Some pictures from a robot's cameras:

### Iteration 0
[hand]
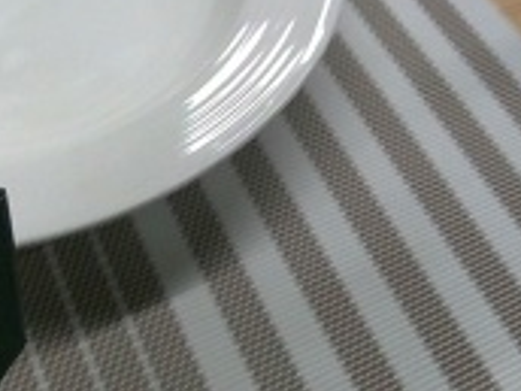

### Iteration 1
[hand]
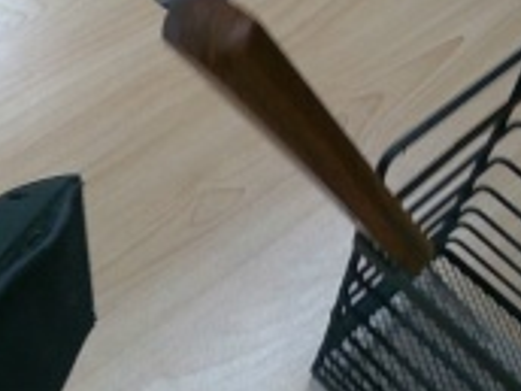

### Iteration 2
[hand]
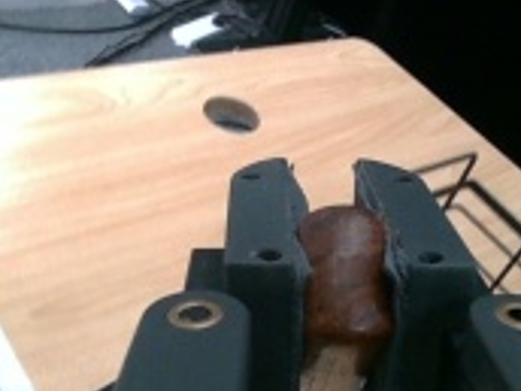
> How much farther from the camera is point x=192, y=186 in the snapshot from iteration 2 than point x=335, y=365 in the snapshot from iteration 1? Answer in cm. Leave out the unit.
23.2
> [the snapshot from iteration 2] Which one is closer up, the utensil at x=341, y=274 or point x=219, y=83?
utensil at x=341, y=274
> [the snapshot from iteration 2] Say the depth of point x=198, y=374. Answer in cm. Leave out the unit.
6.5
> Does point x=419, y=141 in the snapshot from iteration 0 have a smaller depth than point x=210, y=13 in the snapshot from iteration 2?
Yes
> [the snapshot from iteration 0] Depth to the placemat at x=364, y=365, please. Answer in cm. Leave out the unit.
17.0
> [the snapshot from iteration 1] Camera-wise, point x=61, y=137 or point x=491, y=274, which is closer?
point x=491, y=274
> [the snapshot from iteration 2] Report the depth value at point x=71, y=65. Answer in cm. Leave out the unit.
164.8
